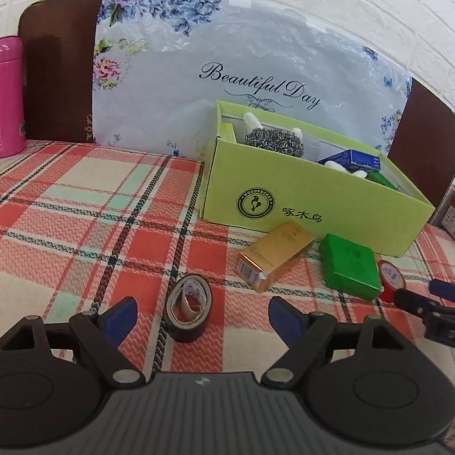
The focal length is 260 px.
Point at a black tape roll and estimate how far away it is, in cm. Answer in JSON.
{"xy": [191, 285], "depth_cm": 17.8}
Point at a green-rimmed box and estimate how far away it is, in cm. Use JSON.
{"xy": [253, 188], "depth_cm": 22.6}
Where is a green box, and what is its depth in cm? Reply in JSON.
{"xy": [350, 272], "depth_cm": 21.0}
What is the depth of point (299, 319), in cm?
10.1
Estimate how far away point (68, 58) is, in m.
0.282
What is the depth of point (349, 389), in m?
0.049
